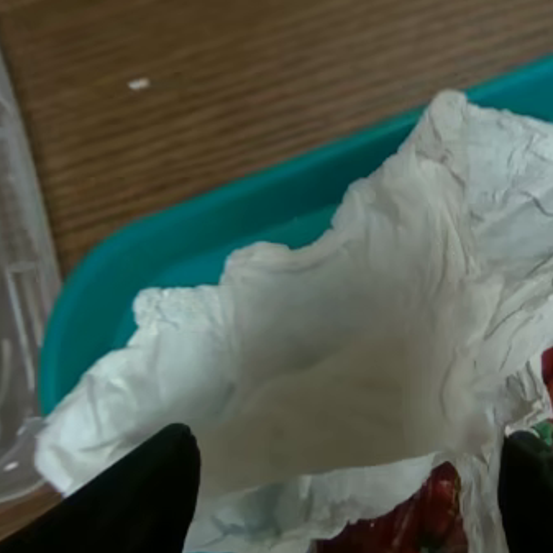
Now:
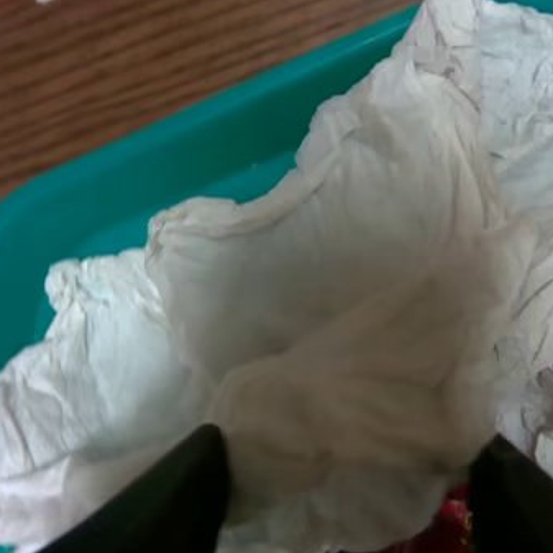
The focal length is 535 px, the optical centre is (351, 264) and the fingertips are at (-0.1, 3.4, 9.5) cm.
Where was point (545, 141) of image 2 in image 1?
[517, 208]
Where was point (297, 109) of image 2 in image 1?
[332, 178]
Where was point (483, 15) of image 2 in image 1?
[469, 118]
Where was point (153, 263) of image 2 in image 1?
[223, 290]
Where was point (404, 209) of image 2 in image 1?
[408, 260]
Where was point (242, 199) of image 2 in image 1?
[293, 246]
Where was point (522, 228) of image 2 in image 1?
[494, 276]
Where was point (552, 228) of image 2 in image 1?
[517, 275]
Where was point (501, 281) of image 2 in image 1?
[478, 313]
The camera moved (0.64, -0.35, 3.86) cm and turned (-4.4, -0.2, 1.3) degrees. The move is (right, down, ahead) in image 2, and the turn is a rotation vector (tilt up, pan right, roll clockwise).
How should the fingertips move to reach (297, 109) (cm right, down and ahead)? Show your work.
In image 1: (332, 178)
Lens distortion: small
With the camera's turn undone = (332, 178) rotated by (4.4, 0.2, -1.3) degrees = (331, 136)
Parallax in x = 331 - 297 = 34 px
Pixels from centre = 331 - 351 = -20 px
Depth = (focal length × move right - pixels from centre × move ahead) / parallax = (535 × 0.64 - (-20) × 3.86) / 34 = (342.4 - (-77.2)) / 34 = 419.6 / 34 = 12.3 cm
Right of the camera = (x - centre x) × depth / focal length = (297 - 351) × 12.3 / 535 = -1.2 cm
Down from the camera = (y - centre y) × depth / focal length = (109 - 264) × 12.3 / 535 = -3.6 cm
From the fingertips = (right, down, depth) - fingertips = (-1.2, -3.6, 12.3) - (-0.1, 3.4, 9.5) = (-1.1, -7.0, 2.8) cm
Would closing now pinch that exact spot? no
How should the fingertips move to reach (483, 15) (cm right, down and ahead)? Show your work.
In image 1: (469, 118)
Lens distortion: small
With the camera's turn undone = (469, 118) rotated by (4.4, 0.2, -1.3) degrees = (470, 70)
Parallax in y = 70 - 15 = 55 px
Pixels from centre = 70 - 264 = -194 px
Depth = (focal length × move down - pixels from centre × move ahead) / parallax = (535 × (-0.35) - (-194) × 3.86) / 55 = (-187.25 - (-748.84)) / 55 = 561.59 / 55 = 10.2 cm
Right of the camera = (x - centre x) × depth / focal length = (483 - 351) × 10.2 / 535 = 2.5 cm
Down from the camera = (y - centre y) × depth / focal length = (15 - 264) × 10.2 / 535 = -4.7 cm
From the fingertips = (right, down, depth) - fingertips = (2.5, -4.7, 10.2) - (-0.1, 3.4, 9.5) = (2.6, -8.1, 0.7) cm
Would closing now pinch that exact spot? no
